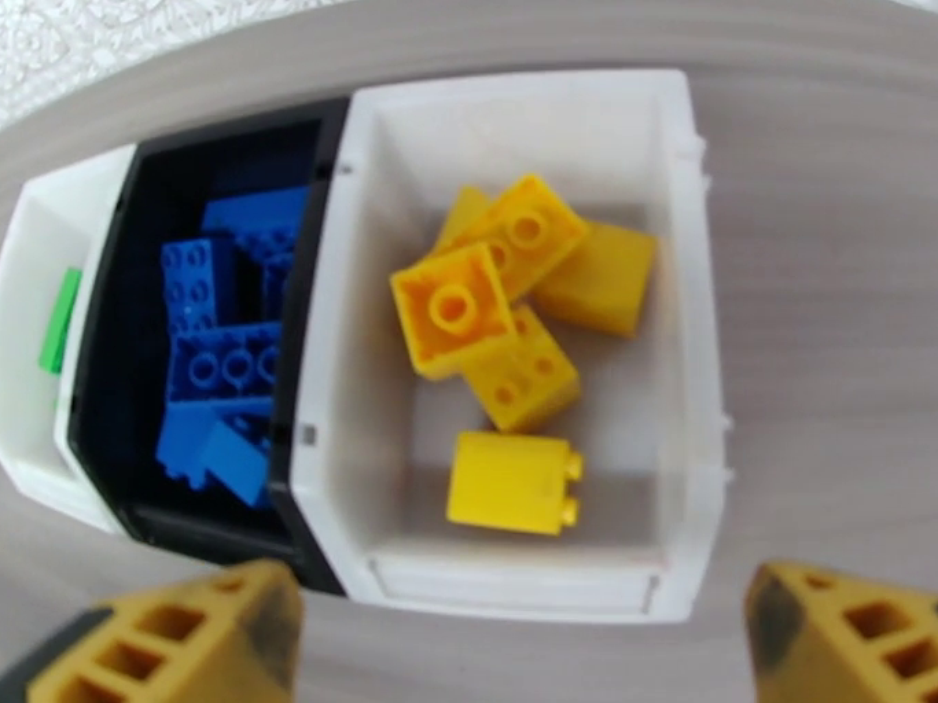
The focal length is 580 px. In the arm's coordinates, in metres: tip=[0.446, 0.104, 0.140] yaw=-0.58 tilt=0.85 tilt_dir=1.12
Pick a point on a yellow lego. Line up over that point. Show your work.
Yellow lego: pixel (508, 479)
Going straight down, the gripper lands at: (579, 566)
Gap right in the picture ≈ -0.023 m
Gap up in the picture ≈ 0.030 m
Picture right, in the arm's axes = (cos(yaw), sin(yaw)) = (cos(-0.58), sin(-0.58)) = (0.836, -0.548)
Picture up, in the arm's axes = (-sin(yaw), cos(yaw)) = (0.548, 0.836)
Move = gap right × picture right + gap up × picture up = -0.023 × (0.836, -0.548) + 0.030 × (0.548, 0.836) = (-0.003, 0.038) m
Target = tip + move = (0.446, 0.104) + (-0.003, 0.038) = (0.443, 0.142) m
Length of the move = √((-0.003)² + 0.038²) = 0.038 m
Lined up already (within 0.02 m)? 0.038 ≥ 0.02, so no
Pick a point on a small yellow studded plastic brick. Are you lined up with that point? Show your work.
Small yellow studded plastic brick: pixel (532, 229)
Going straight down, the gripper lands at: (579, 566)
Gap right in the picture ≈ -0.013 m
Gap up in the picture ≈ 0.116 m
Picture right, in the arm's axes = (cos(yaw), sin(yaw)) = (cos(-0.58), sin(-0.58)) = (0.836, -0.548)
Picture up, in the arm's axes = (-sin(yaw), cos(yaw)) = (0.548, 0.836)
Move = gap right × picture right + gap up × picture up = -0.013 × (0.836, -0.548) + 0.116 × (0.548, 0.836) = (0.053, 0.104) m
Target = tip + move = (0.446, 0.104) + (0.053, 0.104) = (0.499, 0.208) m
Length of the move = √(0.053² + 0.104²) = 0.117 m
Lined up (within 0.02 m)? 0.117 ≥ 0.02, so no
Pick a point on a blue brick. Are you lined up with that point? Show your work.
Blue brick: pixel (199, 268)
Going straight down, the gripper lands at: (579, 566)
Gap right in the picture ≈ -0.162 m
Gap up in the picture ≈ 0.115 m
Picture right, in the arm's axes = (cos(yaw), sin(yaw)) = (cos(-0.58), sin(-0.58)) = (0.836, -0.548)
Picture up, in the arm's axes = (-sin(yaw), cos(yaw)) = (0.548, 0.836)
Move = gap right × picture right + gap up × picture up = -0.162 × (0.836, -0.548) + 0.115 × (0.548, 0.836) = (-0.072, 0.185) m
Target = tip + move = (0.446, 0.104) + (-0.072, 0.185) = (0.374, 0.289) m
Length of the move = √((-0.072)² + 0.185²) = 0.199 m
Lined up (within 0.02 m)? 0.199 ≥ 0.02, so no
